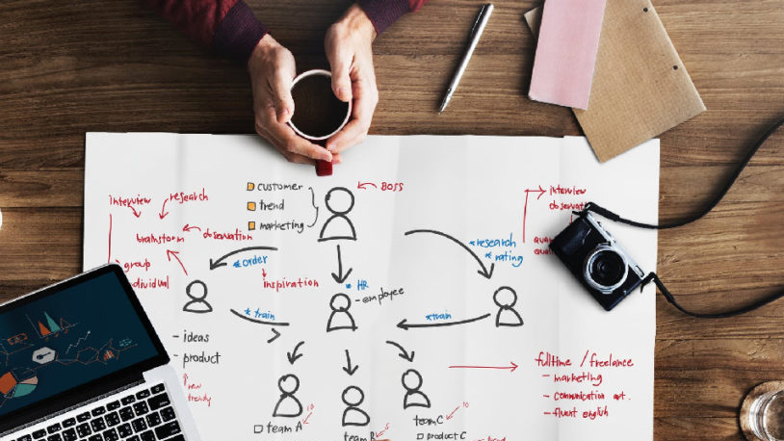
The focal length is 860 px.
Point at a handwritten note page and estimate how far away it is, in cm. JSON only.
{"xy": [392, 319], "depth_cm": 109.5}
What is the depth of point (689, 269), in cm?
109.8
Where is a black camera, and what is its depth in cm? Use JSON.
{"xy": [597, 260], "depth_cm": 108.4}
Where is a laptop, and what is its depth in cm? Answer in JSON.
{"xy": [59, 436], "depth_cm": 105.4}
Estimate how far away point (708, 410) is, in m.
1.103
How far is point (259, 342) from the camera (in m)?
1.091
